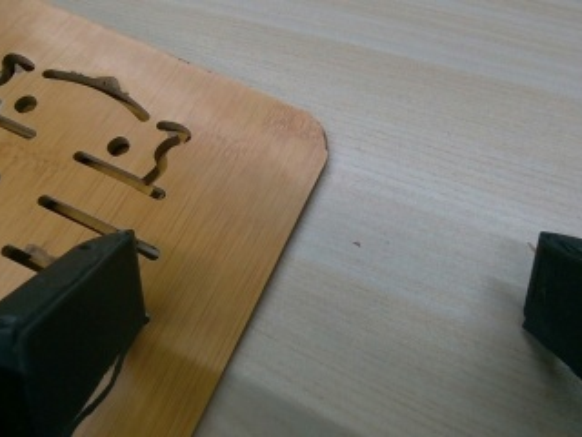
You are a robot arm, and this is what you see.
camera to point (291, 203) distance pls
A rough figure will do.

4 in

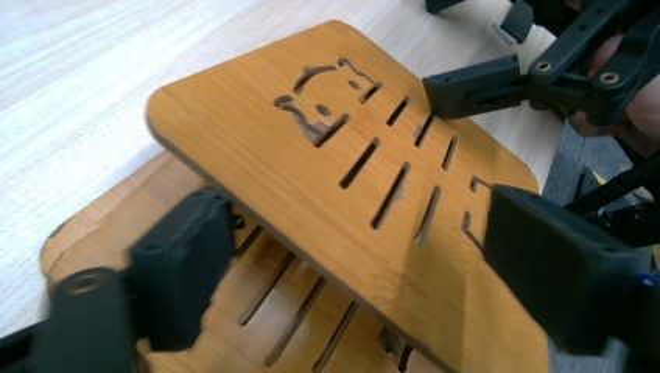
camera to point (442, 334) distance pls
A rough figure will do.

4 in

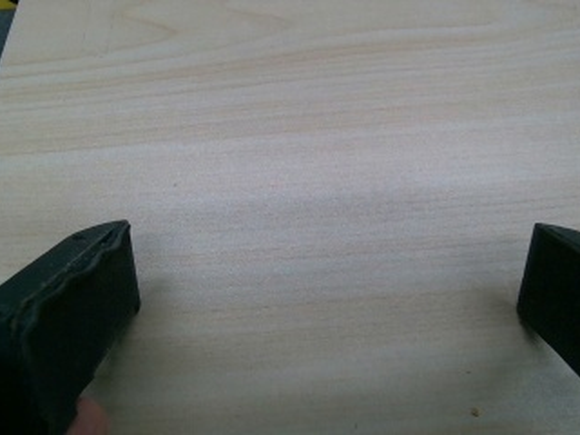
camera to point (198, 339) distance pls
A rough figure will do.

4 in

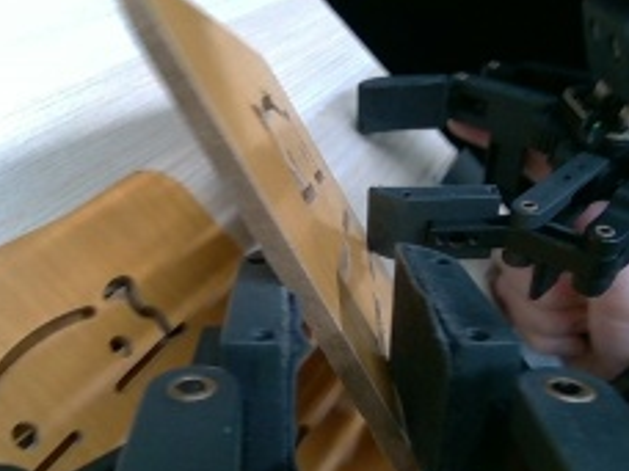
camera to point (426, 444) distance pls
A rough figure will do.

3 in

